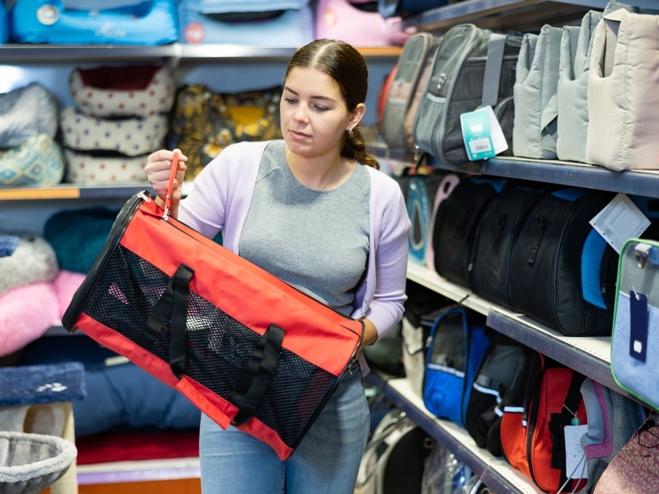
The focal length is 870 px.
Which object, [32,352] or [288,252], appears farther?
[32,352]

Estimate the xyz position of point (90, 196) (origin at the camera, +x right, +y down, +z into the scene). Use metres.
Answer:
(-0.93, -0.20, 3.39)

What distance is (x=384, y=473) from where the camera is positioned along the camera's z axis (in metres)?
3.07

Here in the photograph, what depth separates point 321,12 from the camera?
373 cm

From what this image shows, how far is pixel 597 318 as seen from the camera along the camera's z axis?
215 cm

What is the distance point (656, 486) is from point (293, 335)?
2.67 ft

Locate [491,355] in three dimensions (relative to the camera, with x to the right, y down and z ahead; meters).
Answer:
(0.49, 0.33, 2.61)

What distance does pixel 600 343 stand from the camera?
2.10m

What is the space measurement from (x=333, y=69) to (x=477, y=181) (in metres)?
1.09

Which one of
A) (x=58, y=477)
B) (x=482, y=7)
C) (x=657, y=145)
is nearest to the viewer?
(x=657, y=145)

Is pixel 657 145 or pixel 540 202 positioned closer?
pixel 657 145

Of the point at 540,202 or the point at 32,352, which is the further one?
the point at 32,352

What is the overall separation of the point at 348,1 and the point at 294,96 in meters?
1.99

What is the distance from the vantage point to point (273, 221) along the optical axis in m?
1.91

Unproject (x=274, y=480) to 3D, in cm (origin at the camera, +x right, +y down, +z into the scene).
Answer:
(-12, 51, 189)

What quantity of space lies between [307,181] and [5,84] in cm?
239

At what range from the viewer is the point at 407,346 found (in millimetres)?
3119

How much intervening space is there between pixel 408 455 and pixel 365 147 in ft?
4.64

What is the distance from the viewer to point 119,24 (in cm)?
337

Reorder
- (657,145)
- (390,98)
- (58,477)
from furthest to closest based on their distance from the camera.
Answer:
1. (390,98)
2. (58,477)
3. (657,145)

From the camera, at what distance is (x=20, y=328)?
3287 millimetres

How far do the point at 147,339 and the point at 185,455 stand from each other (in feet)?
6.00

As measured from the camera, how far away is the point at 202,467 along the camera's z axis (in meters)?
1.88
